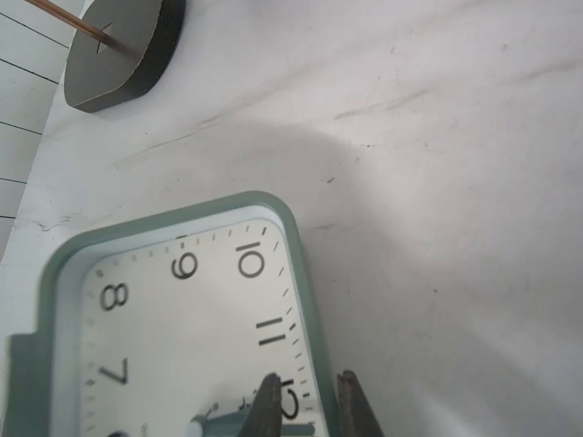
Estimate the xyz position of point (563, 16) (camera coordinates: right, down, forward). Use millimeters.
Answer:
(98, -68, 103)

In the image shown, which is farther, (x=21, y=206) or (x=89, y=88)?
(x=21, y=206)

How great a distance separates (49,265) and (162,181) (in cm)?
13.4

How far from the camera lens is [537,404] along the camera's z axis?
0.302 feet

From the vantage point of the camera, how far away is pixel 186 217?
0.125 metres

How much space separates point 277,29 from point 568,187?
174mm

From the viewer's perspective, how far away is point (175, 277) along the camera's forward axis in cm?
12.4

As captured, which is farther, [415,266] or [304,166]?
[304,166]

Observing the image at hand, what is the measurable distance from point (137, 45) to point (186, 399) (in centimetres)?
27.0

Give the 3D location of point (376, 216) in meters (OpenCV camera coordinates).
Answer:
(0.038, -0.001, 0.134)

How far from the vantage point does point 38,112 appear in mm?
501

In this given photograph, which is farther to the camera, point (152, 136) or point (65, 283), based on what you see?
point (152, 136)

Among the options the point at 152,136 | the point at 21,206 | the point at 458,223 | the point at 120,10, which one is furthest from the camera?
the point at 21,206

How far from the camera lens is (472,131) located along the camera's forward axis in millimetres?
115

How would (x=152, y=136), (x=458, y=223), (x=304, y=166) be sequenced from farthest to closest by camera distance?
1. (x=152, y=136)
2. (x=304, y=166)
3. (x=458, y=223)

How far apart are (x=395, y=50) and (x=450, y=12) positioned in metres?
0.026

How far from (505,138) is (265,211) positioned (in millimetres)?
95

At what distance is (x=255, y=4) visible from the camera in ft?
0.696

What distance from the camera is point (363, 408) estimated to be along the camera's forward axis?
0.077m

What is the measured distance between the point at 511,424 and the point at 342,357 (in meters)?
0.062

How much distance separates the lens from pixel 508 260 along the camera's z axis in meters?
0.102

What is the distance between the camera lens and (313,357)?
10.3cm

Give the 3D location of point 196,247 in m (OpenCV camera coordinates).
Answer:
(-0.038, 0.011, 0.127)
